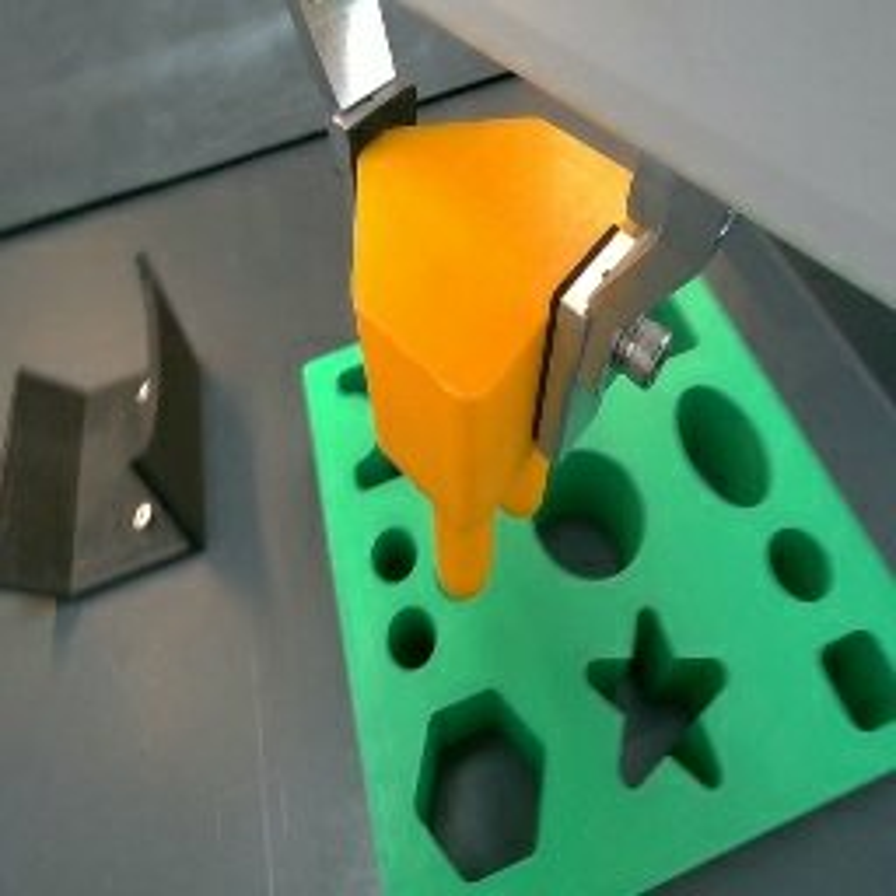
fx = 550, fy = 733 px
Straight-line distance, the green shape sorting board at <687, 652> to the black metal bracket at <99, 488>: 340 millimeters.
